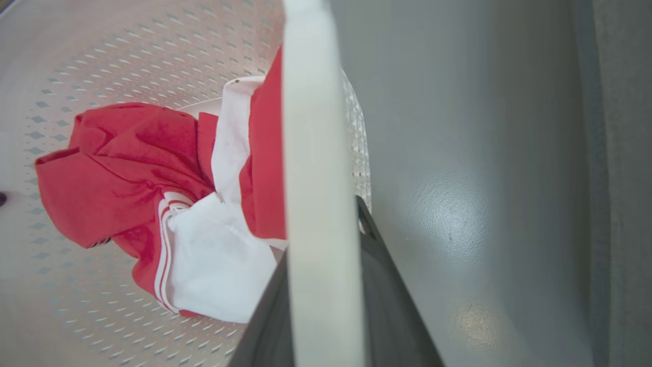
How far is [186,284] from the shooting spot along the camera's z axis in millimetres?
165
